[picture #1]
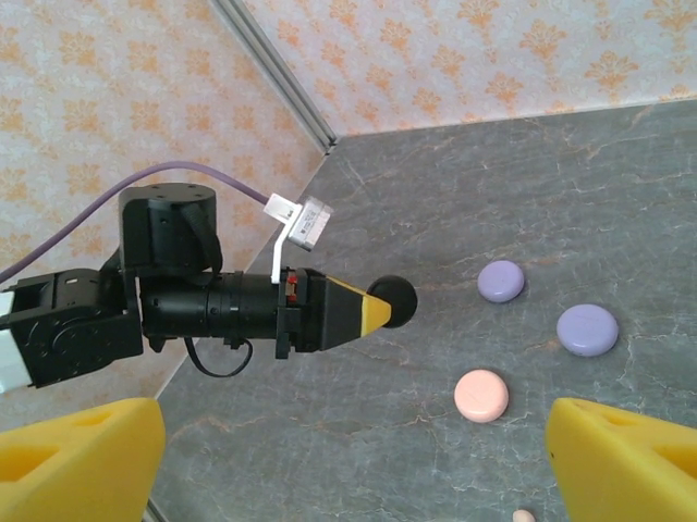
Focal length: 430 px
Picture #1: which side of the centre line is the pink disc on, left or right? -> right
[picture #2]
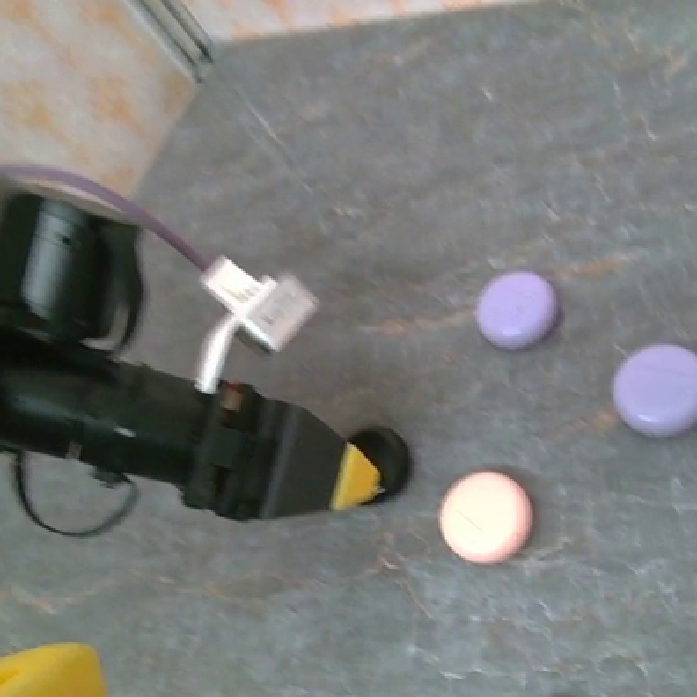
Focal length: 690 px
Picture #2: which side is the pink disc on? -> right
